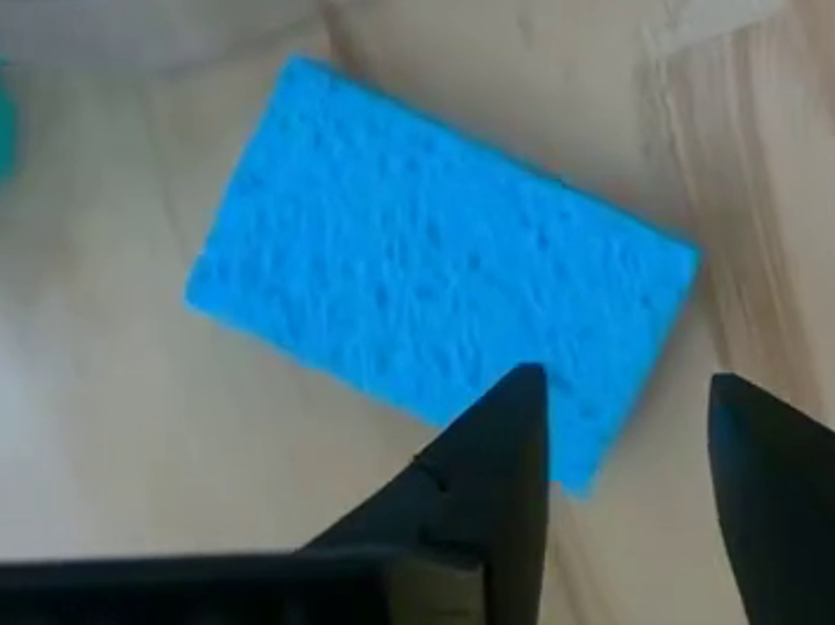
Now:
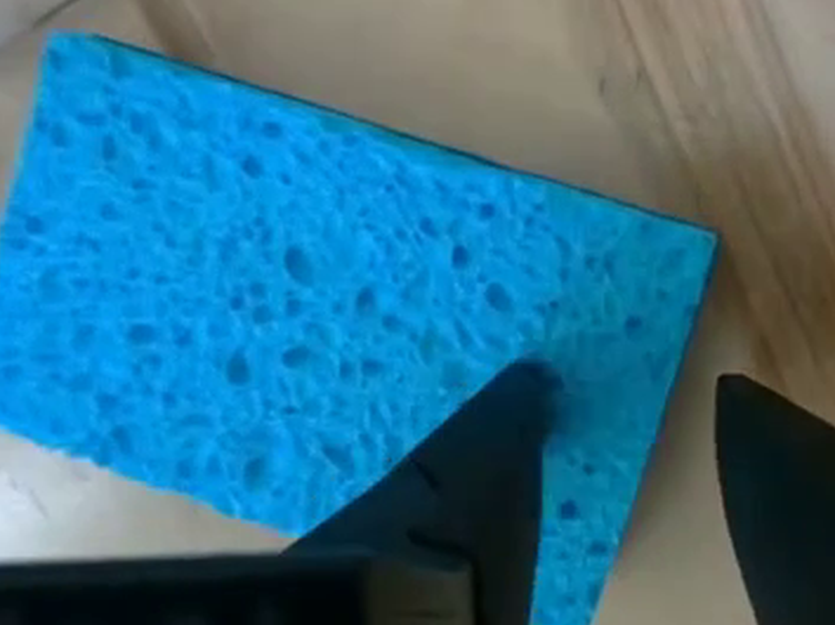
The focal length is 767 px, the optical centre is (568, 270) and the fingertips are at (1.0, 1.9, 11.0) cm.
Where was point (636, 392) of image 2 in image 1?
[639, 345]
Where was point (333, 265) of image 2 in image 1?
[457, 237]
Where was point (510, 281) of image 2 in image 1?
[572, 263]
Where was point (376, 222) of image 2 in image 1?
[491, 214]
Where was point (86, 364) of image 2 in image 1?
[277, 279]
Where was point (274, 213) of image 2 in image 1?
[423, 199]
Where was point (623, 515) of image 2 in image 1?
[623, 420]
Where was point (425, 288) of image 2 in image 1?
[516, 260]
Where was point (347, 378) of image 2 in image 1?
[456, 311]
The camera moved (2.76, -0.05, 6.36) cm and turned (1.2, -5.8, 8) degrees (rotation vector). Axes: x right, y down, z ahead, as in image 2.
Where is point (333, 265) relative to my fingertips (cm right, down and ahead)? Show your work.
Same point in image 1: (457, 237)
Lens distortion: small
Corrected for the turn = (457, 237) rotated by (-1.2, 5.8, -8) degrees = (533, 264)
Disparity in x = 533 - 333 = 200 px
Pixels from centre = 533 - 568 = -35 px
Depth = (focal length * move right - pixels from centre * move ahead) / disparity = (767 * 2.76 - (-35) * 6.36) / 200 = (2116.92 - (-222.6)) / 200 = 2339.52 / 200 = 11.7 cm
Right of the camera = (x - centre x) * depth / focal length = (333 - 568) * 11.7 / 767 = -3.6 cm
Down from the camera = (y - centre y) * depth / focal length = (265 - 270) * 11.7 / 767 = -0.1 cm
Offset = (right, down, depth) - fingertips = (-3.6, -0.1, 11.7) - (1.0, 1.9, 11.0) = (-4.6, -2.0, 0.7) cm
Between the fingers? maybe
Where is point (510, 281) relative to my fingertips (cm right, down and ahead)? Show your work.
Same point in image 1: (572, 263)
Lens distortion: small
Corrected for the turn = (572, 263) rotated by (-1.2, 5.8, -8) degrees = (650, 273)
Disparity in x = 650 - 510 = 140 px
Pixels from centre = 650 - 568 = 82 px
Depth = (focal length * move right - pixels from centre * move ahead) / disparity = (767 * 2.76 - 82 * 6.36) / 140 = (2116.92 - 521.52) / 140 = 1595.4 / 140 = 11.4 cm
Right of the camera = (x - centre x) * depth / focal length = (510 - 568) * 11.4 / 767 = -0.9 cm
Down from the camera = (y - centre y) * depth / focal length = (281 - 270) * 11.4 / 767 = 0.2 cm
Offset = (right, down, depth) - fingertips = (-0.9, 0.2, 11.4) - (1.0, 1.9, 11.0) = (-1.9, -1.7, 0.4) cm
Between the fingers? maybe
